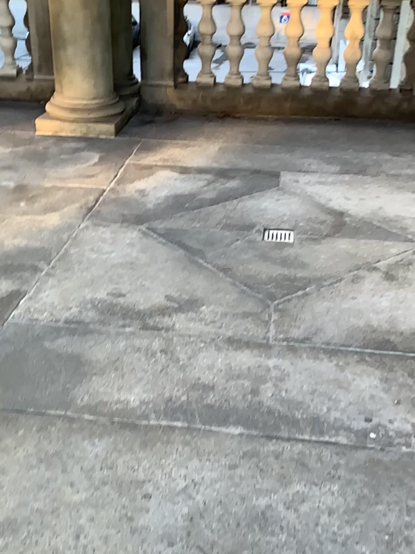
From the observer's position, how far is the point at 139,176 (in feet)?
13.2

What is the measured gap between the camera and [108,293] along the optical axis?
2782mm

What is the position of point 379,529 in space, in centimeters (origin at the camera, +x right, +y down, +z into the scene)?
(43, 62, 173)

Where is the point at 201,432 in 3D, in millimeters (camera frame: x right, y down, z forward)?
(-17, 458, 2039)

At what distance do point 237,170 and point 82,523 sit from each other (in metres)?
2.81

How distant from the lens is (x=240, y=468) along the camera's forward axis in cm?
192

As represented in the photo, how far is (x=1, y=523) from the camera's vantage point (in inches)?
67.5

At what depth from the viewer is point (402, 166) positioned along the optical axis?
14.1ft

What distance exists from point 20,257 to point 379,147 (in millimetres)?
2722

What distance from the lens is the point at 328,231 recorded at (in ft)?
11.1

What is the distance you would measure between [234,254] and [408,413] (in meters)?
1.23

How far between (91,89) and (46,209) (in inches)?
62.5

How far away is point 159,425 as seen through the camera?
81.2 inches

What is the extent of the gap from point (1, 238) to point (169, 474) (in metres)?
1.76

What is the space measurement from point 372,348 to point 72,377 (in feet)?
3.46

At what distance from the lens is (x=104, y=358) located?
2.37 metres

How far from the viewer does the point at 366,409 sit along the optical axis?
2150 mm

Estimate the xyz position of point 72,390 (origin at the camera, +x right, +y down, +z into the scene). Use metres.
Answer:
(-0.43, 0.36, 2.21)
